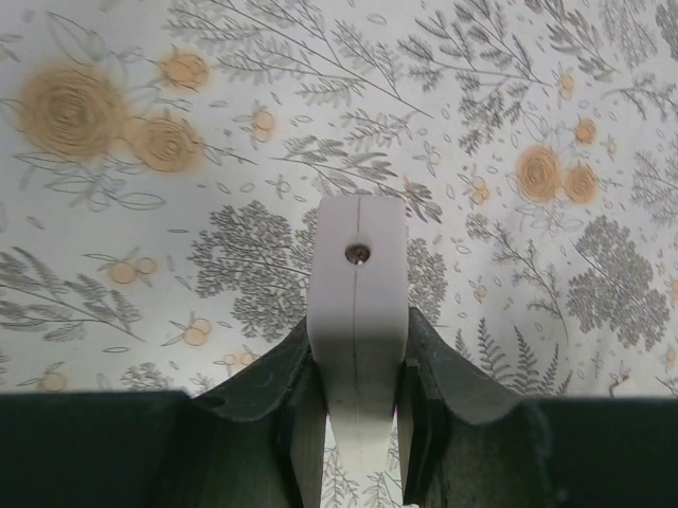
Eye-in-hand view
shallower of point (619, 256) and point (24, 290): point (24, 290)
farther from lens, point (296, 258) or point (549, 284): point (549, 284)
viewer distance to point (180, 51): 23.6 cm
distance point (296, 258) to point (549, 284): 18.8 cm
